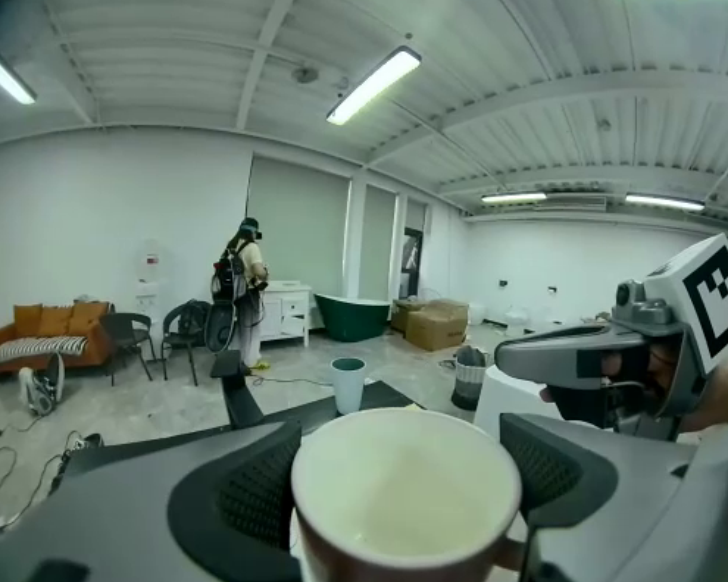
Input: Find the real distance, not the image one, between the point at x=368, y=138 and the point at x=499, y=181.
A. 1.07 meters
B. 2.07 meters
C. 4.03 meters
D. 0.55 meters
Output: B
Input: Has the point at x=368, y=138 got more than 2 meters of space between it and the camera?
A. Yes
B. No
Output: A
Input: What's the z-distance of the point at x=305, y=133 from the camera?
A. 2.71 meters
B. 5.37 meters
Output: A
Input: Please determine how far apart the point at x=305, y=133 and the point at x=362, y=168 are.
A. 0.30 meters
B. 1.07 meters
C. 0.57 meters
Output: B
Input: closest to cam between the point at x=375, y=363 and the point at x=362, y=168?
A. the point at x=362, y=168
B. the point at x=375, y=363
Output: B
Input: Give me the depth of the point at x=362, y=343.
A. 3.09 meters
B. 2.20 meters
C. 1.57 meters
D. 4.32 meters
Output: A
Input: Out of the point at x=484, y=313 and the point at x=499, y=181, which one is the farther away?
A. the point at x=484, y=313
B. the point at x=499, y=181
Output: A
